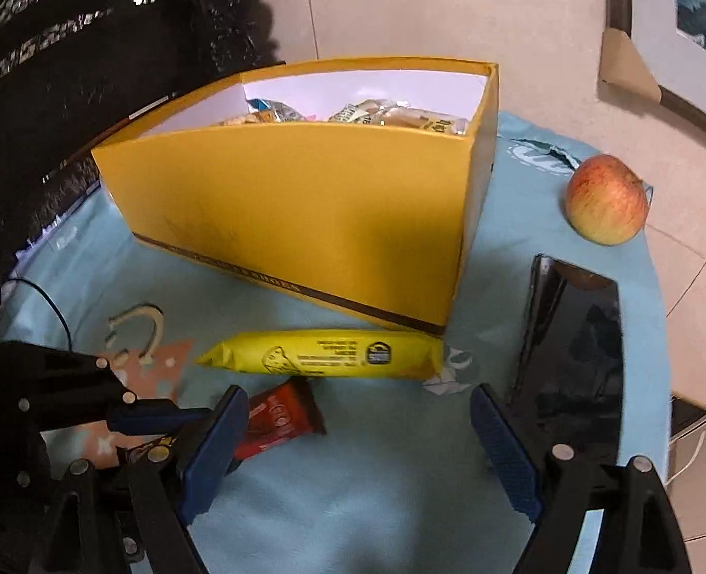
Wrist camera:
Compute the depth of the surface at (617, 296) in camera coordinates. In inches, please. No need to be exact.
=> 6 in
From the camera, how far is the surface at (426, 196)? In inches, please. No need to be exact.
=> 4 in
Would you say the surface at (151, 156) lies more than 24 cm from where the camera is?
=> no
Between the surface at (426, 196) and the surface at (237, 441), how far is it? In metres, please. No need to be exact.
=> 0.11 m
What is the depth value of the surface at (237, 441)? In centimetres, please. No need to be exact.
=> 9 cm
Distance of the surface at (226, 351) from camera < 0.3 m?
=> yes
